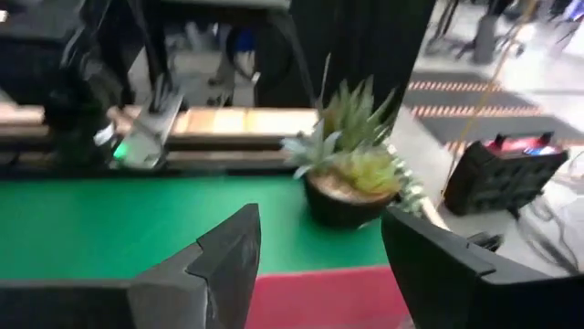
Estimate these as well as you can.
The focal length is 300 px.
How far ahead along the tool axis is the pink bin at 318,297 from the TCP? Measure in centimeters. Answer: 5.8
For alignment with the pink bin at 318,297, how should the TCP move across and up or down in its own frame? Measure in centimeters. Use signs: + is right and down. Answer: (0.4, 9.6)
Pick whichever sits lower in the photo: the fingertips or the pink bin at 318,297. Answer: The pink bin at 318,297.
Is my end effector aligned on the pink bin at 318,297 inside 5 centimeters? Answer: No.
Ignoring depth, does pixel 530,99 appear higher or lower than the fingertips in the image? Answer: Higher.
